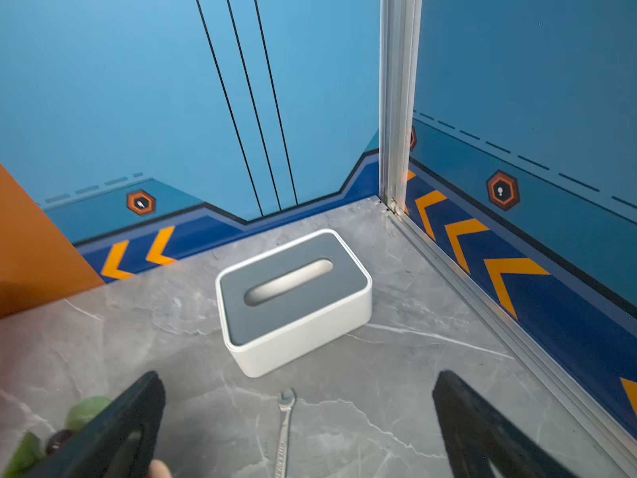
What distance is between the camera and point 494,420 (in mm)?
73

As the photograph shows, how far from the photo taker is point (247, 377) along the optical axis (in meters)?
0.316

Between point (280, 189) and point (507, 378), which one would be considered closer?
point (507, 378)

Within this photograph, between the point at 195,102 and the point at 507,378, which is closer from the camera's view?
the point at 507,378

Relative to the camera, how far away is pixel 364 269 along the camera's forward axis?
1.090ft

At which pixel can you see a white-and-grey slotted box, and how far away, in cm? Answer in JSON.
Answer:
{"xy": [292, 297], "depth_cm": 31.7}

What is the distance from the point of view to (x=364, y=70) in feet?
1.427

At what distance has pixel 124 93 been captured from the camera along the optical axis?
13.65 inches

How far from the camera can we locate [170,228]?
0.475m

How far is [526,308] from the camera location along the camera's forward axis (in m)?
0.356

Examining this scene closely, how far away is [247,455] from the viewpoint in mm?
262

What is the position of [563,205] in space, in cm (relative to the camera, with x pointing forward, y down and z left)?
(28.1, -3.1, -24.2)

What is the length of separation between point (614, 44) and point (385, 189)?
0.362 metres

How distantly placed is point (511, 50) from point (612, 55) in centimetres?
8.7

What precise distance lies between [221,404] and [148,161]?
345mm

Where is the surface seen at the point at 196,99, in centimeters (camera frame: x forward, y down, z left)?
(37.9, -19.3, 18.0)

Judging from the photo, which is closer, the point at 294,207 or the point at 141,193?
the point at 141,193

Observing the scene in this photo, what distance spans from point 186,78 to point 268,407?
1.346 feet

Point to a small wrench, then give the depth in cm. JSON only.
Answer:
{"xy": [284, 430], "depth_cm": 27.3}
